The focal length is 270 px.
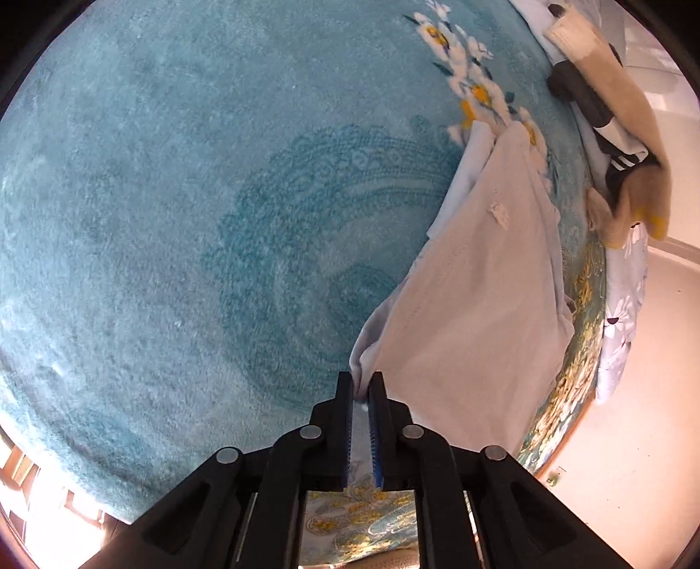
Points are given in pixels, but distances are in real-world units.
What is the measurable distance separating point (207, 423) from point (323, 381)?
0.118m

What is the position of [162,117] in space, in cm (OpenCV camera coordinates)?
(-14.0, -13.8, 12.5)

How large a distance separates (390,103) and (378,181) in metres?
0.081

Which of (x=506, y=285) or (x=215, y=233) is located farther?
(x=506, y=285)

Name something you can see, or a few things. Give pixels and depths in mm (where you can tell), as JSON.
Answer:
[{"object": "teal plush blanket", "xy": [174, 197], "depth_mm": 148}, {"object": "pale floor", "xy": [634, 394]}, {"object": "pale white-blue garment", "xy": [476, 280]}]

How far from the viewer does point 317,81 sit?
0.164m

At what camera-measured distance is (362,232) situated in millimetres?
217

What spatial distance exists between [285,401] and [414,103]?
306 millimetres

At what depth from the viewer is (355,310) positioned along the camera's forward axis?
0.231m

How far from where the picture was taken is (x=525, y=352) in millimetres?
294

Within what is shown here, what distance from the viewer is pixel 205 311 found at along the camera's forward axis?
0.180 meters

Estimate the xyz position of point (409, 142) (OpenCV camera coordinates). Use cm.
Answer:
(5.2, -14.8, 21.0)

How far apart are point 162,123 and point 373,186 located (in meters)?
0.182

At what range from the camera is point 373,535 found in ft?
0.985

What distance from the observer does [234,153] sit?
15.8 cm

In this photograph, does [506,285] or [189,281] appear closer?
[189,281]

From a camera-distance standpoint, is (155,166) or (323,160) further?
(323,160)

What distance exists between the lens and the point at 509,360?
0.922 feet
